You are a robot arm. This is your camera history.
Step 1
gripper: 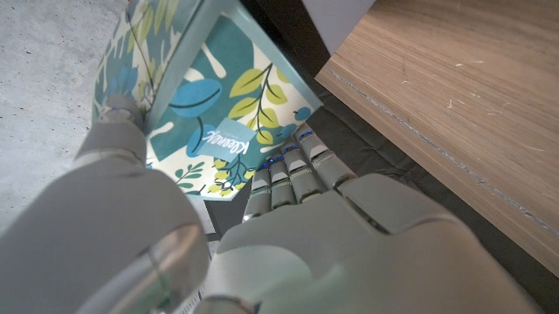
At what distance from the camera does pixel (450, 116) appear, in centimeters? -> I'd say 22.7 centimeters.
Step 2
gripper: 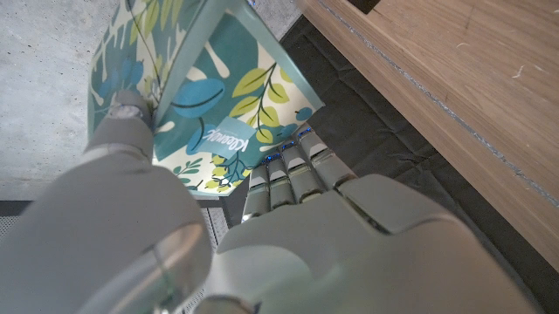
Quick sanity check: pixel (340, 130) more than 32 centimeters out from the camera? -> yes
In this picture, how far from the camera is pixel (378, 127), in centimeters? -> 64.0 centimeters or so.
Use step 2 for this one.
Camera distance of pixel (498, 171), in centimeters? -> I'd estimate 33.2 centimeters.
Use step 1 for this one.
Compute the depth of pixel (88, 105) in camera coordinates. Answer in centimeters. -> The camera is 73.3 centimeters from pixel (88, 105).
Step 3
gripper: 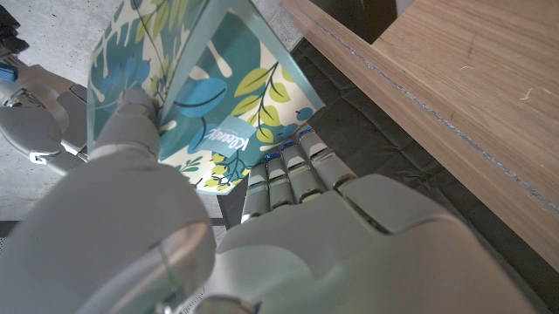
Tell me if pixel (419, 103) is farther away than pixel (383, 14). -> yes
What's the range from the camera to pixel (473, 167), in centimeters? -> The camera is 37.9 centimeters from pixel (473, 167).
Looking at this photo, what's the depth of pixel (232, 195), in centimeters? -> Roughly 98.9 centimeters from the viewpoint.
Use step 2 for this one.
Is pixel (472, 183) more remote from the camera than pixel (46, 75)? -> no
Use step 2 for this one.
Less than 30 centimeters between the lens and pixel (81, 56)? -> no
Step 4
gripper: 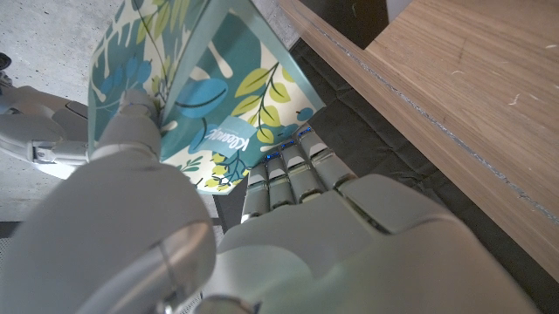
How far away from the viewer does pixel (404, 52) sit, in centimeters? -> Around 27.8 centimeters.
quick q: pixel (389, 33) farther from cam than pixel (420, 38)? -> yes
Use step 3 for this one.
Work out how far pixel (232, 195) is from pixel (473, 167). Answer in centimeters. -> Around 86.7 centimeters.
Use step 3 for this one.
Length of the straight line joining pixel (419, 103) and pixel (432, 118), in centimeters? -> roughly 3.8 centimeters
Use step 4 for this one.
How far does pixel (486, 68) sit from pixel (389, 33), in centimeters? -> My estimate is 13.1 centimeters.
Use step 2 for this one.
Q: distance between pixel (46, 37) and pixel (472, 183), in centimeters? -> That's roughly 127.7 centimeters.
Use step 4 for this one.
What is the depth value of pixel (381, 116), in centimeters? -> Depth: 65.5 centimeters.
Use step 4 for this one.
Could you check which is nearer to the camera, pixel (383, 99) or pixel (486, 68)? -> pixel (486, 68)
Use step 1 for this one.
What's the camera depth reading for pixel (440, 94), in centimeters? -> 20.9 centimeters from the camera.
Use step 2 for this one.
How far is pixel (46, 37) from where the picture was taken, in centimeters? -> Roughly 61.4 centimeters.
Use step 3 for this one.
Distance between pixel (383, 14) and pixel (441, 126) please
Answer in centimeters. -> Somewhere around 34.5 centimeters.
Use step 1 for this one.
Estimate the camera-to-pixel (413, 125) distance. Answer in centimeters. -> About 35.3 centimeters.
